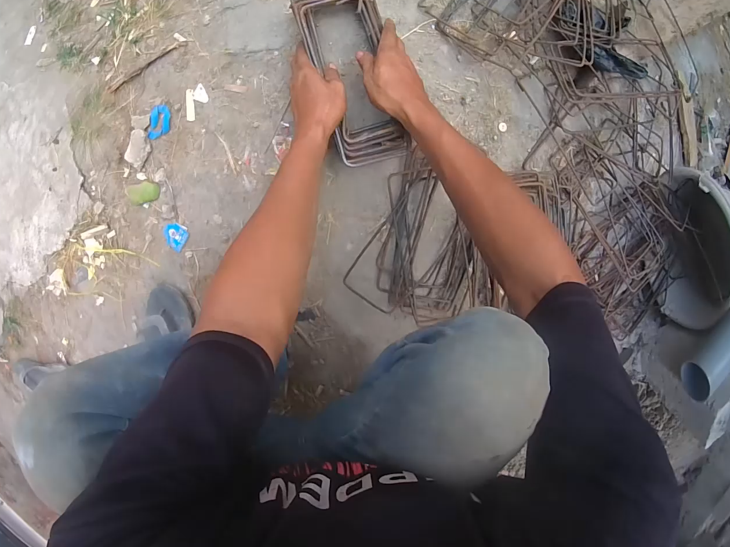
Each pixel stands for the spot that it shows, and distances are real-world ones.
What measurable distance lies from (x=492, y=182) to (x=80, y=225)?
701 millimetres

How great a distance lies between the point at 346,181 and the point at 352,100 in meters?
0.13

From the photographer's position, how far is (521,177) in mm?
559

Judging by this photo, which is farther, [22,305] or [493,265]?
[22,305]

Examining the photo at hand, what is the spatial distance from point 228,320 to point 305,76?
0.31 m

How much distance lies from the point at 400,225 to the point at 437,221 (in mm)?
64

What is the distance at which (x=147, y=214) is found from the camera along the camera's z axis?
55.2 centimetres

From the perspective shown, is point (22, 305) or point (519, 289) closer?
point (519, 289)

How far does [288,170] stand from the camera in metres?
0.37

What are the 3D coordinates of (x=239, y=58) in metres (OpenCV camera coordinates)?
(-0.192, -0.343, 0.468)

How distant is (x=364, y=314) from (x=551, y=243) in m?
0.38

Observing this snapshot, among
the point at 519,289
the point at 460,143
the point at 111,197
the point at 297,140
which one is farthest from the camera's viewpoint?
the point at 111,197

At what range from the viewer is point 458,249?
590 millimetres

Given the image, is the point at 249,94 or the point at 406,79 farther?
the point at 249,94

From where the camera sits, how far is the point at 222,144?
522 mm

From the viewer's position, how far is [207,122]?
20.04 inches

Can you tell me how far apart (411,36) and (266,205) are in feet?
1.25

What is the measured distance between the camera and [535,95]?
50.9 centimetres

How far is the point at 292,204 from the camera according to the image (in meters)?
0.36

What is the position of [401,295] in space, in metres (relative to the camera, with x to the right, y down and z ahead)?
(0.059, 0.037, 0.586)

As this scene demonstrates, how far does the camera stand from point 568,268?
11.30 inches

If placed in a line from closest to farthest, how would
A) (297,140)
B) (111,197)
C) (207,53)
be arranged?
1. (297,140)
2. (207,53)
3. (111,197)

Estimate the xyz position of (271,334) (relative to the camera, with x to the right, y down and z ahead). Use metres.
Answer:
(-0.079, 0.053, 0.296)
